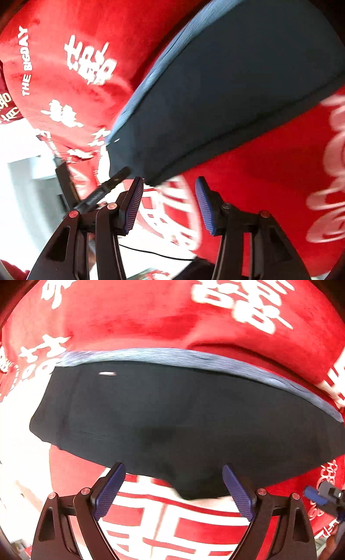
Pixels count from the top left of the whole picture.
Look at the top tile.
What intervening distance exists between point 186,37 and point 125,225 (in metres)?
0.231

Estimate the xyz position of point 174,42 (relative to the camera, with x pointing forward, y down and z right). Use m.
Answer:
(0.176, -0.157, 0.004)

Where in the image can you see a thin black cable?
(153, 253)

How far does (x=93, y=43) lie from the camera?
0.639 ft

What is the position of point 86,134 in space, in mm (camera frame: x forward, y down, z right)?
(718, -38, -533)

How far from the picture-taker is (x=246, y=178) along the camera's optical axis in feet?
0.465

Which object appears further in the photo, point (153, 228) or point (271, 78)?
point (153, 228)

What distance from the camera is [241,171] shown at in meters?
0.147

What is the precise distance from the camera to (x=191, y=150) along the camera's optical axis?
20.8cm

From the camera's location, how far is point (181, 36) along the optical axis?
16.4 cm

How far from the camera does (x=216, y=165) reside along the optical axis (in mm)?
177

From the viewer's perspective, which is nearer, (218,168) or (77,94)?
(218,168)

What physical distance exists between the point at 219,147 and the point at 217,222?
118mm

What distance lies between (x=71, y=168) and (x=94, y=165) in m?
0.323

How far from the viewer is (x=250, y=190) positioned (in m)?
0.138

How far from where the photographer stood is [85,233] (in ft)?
0.178

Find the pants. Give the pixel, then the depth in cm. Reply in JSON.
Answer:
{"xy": [216, 94], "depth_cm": 16.1}

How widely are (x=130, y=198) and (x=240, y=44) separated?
0.197m

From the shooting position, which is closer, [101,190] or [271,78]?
[271,78]
